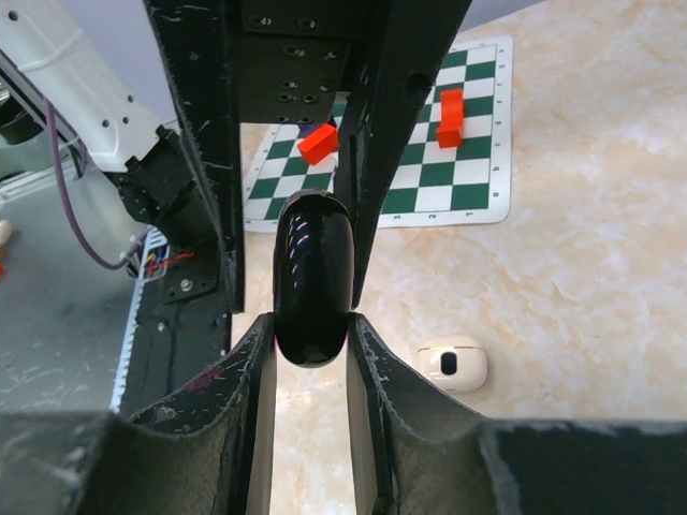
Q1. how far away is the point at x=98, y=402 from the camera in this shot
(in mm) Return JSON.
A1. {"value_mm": 467}

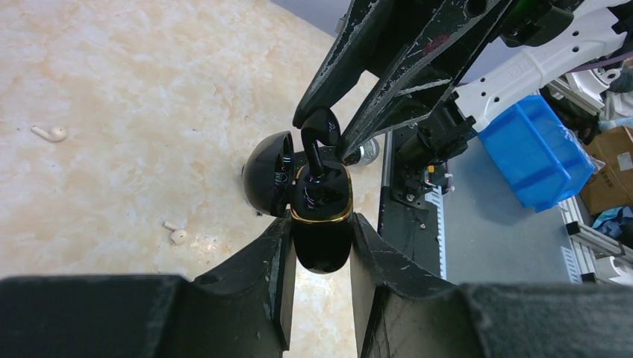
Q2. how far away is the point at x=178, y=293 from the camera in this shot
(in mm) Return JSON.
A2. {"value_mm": 37}

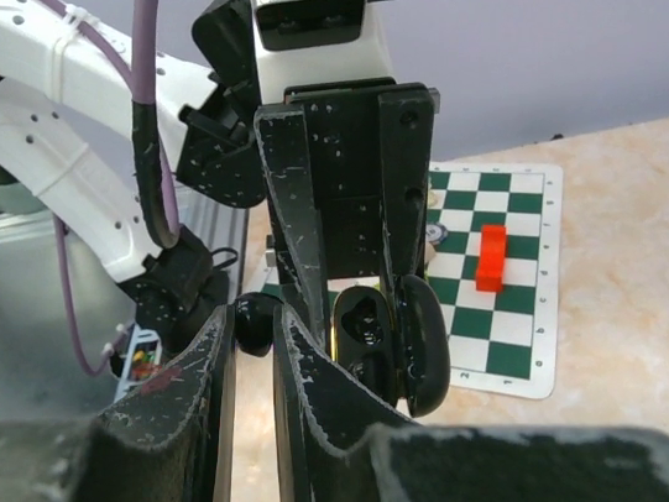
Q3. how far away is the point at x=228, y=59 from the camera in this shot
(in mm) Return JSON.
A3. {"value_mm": 304}

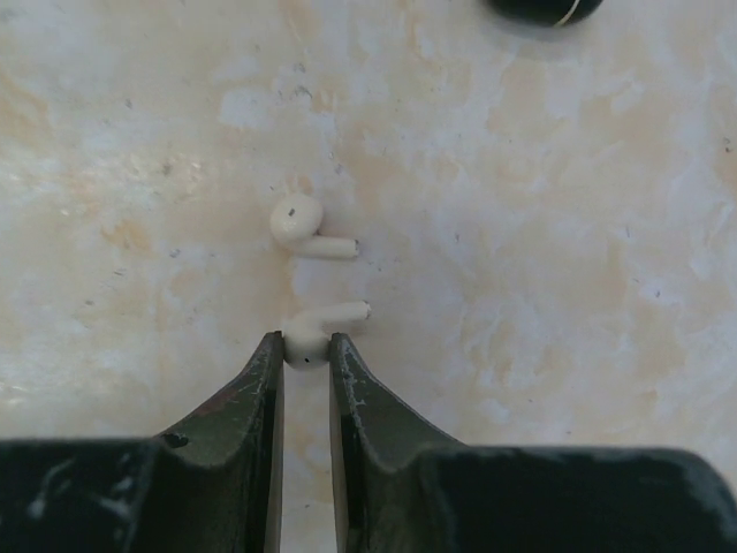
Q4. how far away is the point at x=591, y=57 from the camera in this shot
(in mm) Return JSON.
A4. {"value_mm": 191}

